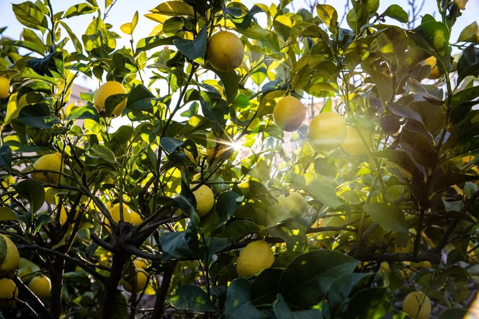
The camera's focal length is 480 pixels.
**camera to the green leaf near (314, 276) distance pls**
0.639 m

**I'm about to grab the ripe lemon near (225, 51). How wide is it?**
0.066 m

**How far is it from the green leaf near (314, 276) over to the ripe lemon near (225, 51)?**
0.401 m

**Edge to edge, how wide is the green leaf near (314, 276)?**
0.060 m

